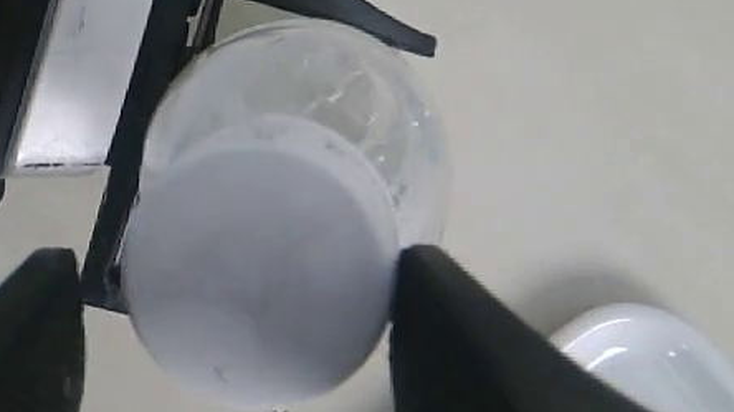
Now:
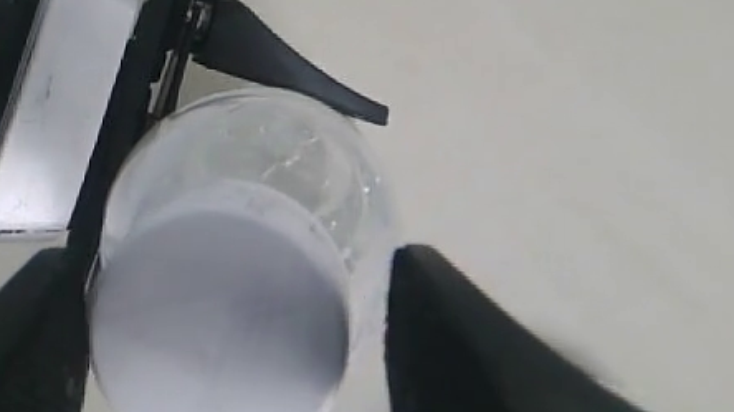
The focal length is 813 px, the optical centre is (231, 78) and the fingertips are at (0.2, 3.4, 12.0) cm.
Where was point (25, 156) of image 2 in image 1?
[61, 89]
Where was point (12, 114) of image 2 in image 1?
[46, 47]
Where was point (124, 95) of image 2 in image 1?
[160, 28]
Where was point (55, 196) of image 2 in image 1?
[92, 129]
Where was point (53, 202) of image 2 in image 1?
[91, 136]
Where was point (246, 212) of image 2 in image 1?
[288, 148]
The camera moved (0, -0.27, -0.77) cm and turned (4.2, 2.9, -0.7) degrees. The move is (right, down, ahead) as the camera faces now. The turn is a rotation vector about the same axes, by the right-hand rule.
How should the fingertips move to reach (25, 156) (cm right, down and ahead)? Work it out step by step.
Same point in image 1: (61, 89)
Lens distortion: small
Corrected for the turn = (61, 89) rotated by (-4.2, -2.9, 0.7) degrees = (16, 147)
Parallax in x = 16 - 25 = -9 px, too small to triangulate
Depth ~ 18.5 cm
Right of the camera = (x - centre x) * depth / focal length = (25 - 231) * 18.5 / 813 = -4.7 cm
Down from the camera = (y - centre y) * depth / focal length = (156 - 78) * 18.5 / 813 = 1.8 cm
From the fingertips = (right, down, depth) - fingertips = (-4.7, 1.8, 18.5) - (0.2, 3.4, 12.0) = (-4.9, -1.6, 6.5) cm
Between the fingers? no
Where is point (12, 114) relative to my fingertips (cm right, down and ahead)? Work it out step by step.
Same point in image 1: (46, 47)
Lens distortion: small
Corrected for the turn = (46, 47) rotated by (-4.2, -2.9, 0.7) degrees = (2, 104)
Parallax in x = 2 - 12 = -10 px
Pixels from centre = 2 - 231 = -229 px
Depth = (focal length * move right - pixels from centre * move ahead) / parallax = (813 * 0 - (-229) * (-0.77)) / (-10) = (0 - 176.33) / (-10) = -176.33 / (-10) = 17.6 cm
Right of the camera = (x - centre x) * depth / focal length = (12 - 231) * 17.6 / 813 = -4.7 cm
Down from the camera = (y - centre y) * depth / focal length = (114 - 78) * 17.6 / 813 = 0.8 cm
From the fingertips = (right, down, depth) - fingertips = (-4.7, 0.8, 17.6) - (0.2, 3.4, 12.0) = (-4.9, -2.6, 5.6) cm
Between the fingers? no
